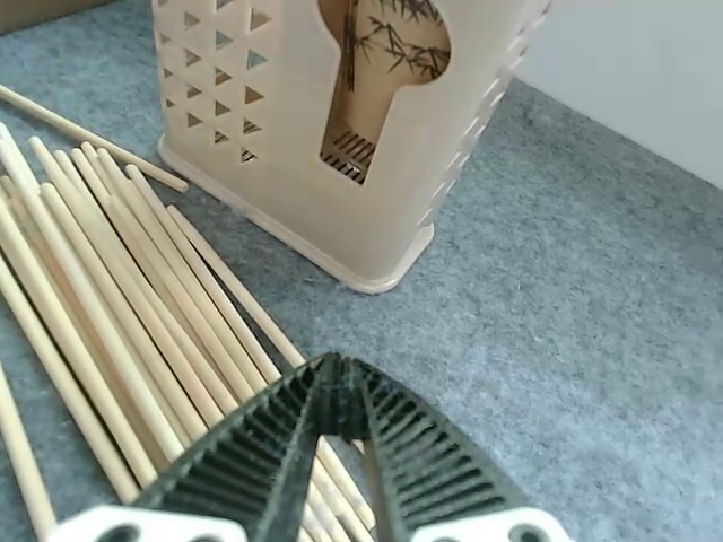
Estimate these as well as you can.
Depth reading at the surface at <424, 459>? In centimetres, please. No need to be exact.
Approx. 9 cm.
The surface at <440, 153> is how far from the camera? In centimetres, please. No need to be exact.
Approx. 18 cm.
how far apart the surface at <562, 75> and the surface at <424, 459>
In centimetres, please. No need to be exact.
Approx. 40 cm.
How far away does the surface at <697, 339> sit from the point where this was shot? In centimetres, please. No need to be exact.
Approx. 29 cm.
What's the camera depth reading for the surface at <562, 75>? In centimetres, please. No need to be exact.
Approx. 41 cm.
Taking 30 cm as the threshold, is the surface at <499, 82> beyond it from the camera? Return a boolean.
False
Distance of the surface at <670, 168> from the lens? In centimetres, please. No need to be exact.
Approx. 40 cm.
